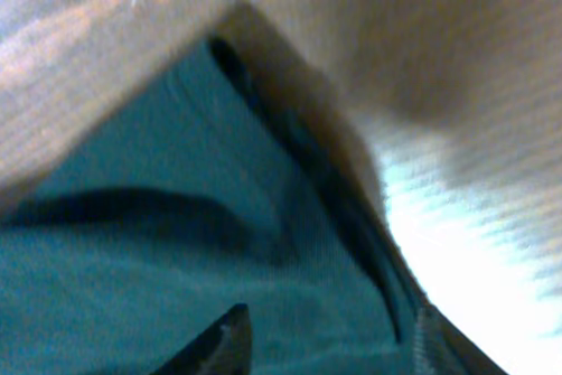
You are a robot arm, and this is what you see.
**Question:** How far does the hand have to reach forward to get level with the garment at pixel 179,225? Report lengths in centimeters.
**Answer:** Along the gripper's pointing direction, the garment at pixel 179,225 lies ahead of the fingertips by 5.5 centimeters.

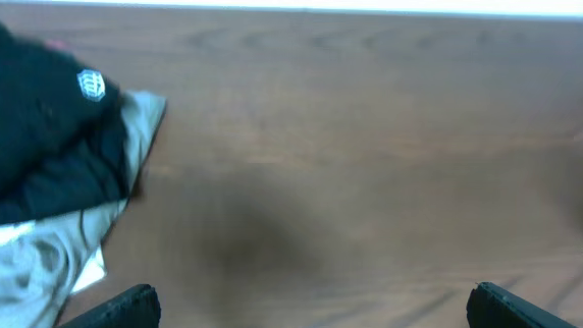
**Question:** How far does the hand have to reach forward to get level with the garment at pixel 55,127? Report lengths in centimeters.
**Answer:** Along the gripper's pointing direction, the garment at pixel 55,127 lies ahead of the fingertips by 19.0 centimeters.

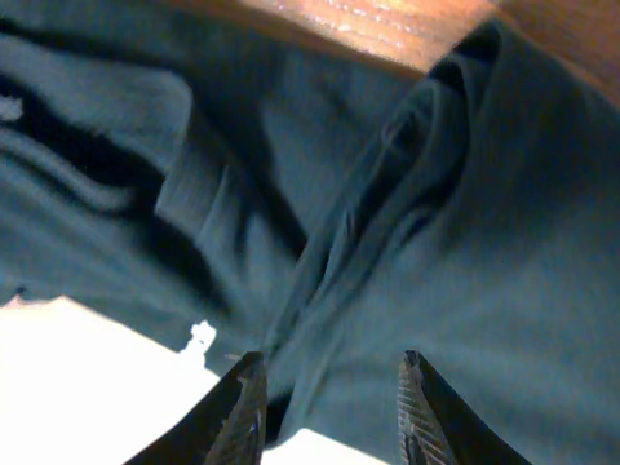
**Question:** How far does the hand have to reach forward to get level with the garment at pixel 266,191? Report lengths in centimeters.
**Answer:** Along the gripper's pointing direction, the garment at pixel 266,191 lies ahead of the fingertips by 9.2 centimeters.

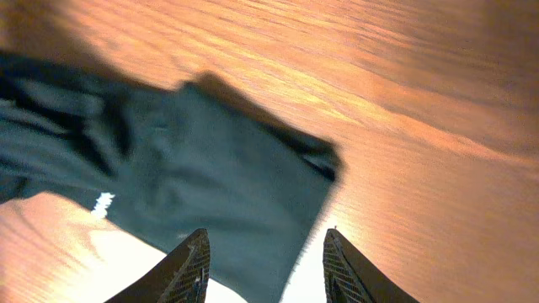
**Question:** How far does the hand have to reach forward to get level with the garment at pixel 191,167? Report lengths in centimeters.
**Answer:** Along the gripper's pointing direction, the garment at pixel 191,167 lies ahead of the fingertips by 17.8 centimeters.

